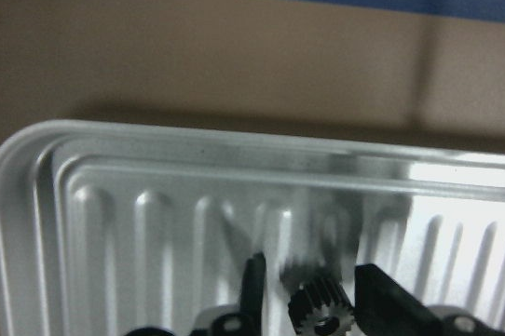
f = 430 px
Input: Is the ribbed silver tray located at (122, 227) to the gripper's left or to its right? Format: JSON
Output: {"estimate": "left"}
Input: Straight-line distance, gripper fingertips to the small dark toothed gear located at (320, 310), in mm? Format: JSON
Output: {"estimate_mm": 38}
